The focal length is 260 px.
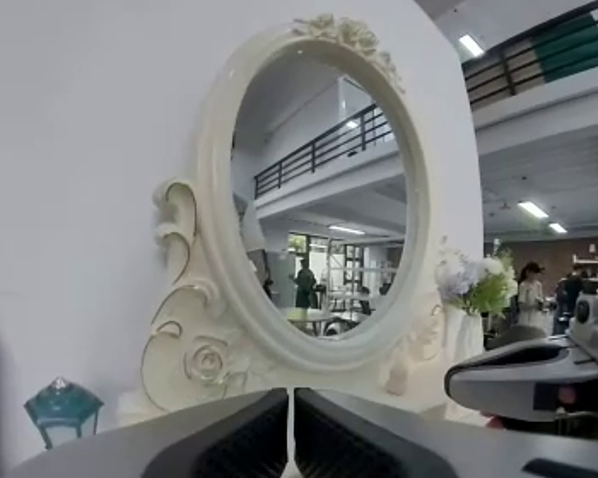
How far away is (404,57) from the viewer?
0.63m

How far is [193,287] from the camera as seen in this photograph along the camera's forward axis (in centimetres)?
30.2

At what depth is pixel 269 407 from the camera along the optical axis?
0.09 metres

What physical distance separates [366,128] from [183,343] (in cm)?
55.6

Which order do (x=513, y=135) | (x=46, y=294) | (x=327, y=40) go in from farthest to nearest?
(x=513, y=135) > (x=327, y=40) > (x=46, y=294)

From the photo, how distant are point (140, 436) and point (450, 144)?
2.990 feet

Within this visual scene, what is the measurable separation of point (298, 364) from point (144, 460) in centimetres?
35.7

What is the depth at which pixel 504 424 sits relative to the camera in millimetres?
139

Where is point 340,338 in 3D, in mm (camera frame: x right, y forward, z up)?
(76, 436, -177)

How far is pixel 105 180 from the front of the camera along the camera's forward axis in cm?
27.0

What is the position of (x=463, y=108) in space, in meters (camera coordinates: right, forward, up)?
(0.635, 0.856, 0.510)

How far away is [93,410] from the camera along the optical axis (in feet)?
0.60

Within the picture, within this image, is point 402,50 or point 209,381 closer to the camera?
point 209,381

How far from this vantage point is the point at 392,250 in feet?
1.86

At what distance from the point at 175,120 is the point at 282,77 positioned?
0.724ft

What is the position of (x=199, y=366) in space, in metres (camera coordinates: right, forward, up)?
(-0.125, 0.287, -0.160)

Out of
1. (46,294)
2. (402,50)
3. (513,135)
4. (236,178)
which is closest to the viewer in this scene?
(46,294)

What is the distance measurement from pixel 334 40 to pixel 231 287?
0.52 meters

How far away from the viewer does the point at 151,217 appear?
11.62 inches

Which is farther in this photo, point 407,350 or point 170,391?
point 407,350

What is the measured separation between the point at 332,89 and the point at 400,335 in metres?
0.54

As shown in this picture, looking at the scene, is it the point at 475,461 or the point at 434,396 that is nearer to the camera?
the point at 475,461

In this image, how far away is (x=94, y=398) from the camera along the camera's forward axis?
0.640ft
